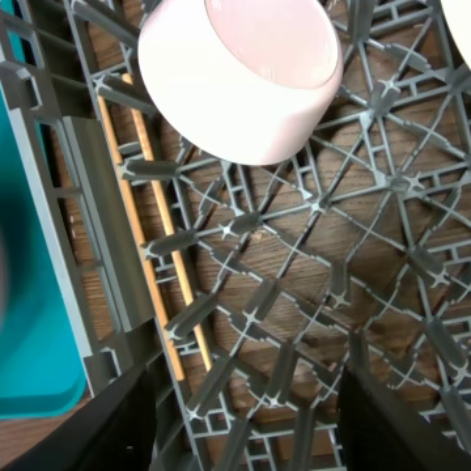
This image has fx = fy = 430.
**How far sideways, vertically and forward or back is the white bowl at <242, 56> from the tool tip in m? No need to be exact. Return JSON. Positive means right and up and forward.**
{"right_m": 0.00, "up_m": 0.06, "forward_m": 0.15}

